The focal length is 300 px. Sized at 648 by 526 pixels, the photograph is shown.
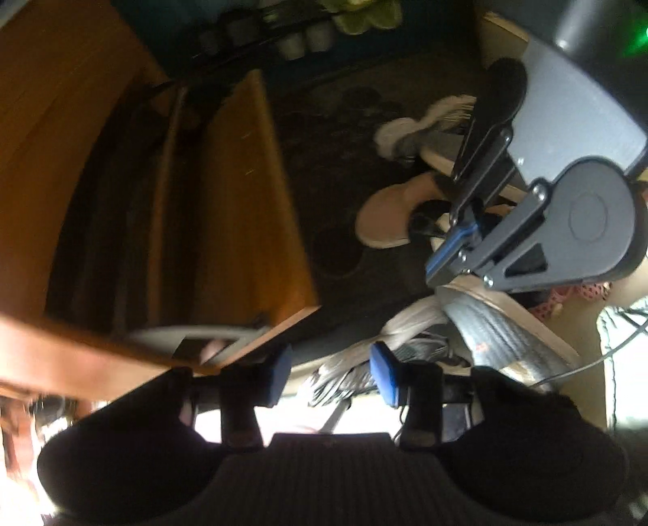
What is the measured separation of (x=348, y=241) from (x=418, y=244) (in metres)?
0.159

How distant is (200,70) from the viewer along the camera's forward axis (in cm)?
64.8

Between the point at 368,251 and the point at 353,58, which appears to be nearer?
the point at 368,251

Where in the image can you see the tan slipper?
(385,215)

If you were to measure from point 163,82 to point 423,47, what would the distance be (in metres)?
0.794

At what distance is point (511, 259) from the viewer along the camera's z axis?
10.0cm

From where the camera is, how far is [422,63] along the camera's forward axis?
28.30 inches

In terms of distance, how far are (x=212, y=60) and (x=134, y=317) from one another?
2.532 ft

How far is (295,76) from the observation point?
783 millimetres

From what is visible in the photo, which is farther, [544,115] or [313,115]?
[313,115]

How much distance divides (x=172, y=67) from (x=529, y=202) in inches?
36.78

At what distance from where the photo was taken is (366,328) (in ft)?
1.586

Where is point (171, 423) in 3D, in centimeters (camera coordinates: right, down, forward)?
(-4.0, 3.6, 6.1)

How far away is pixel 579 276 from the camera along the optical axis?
2.65 inches

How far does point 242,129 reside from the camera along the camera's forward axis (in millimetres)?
463

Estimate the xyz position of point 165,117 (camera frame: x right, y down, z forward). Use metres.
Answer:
(-0.377, -0.365, 0.534)

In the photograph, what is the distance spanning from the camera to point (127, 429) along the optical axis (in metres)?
0.055

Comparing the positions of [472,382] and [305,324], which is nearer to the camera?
[472,382]
